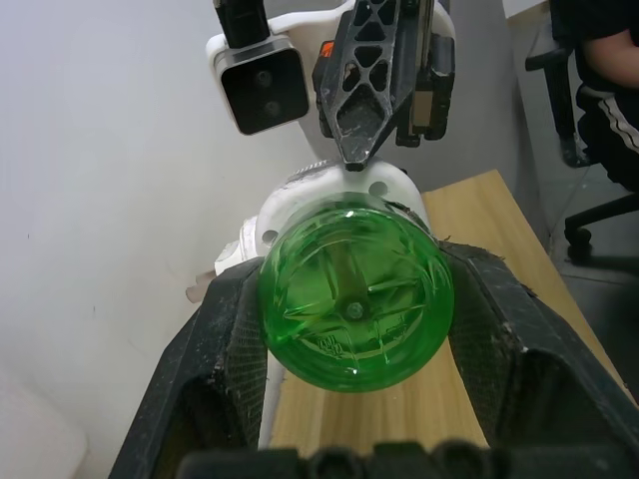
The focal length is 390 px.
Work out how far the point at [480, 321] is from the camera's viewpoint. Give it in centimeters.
7.3

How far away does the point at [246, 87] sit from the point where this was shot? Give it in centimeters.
18.1

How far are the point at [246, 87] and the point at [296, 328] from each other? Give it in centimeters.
12.9

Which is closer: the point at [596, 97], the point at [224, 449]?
point at [224, 449]

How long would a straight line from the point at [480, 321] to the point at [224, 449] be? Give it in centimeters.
5.2

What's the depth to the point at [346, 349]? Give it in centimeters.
9.5

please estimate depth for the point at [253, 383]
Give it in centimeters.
7.9

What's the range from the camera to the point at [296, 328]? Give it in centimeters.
9.5

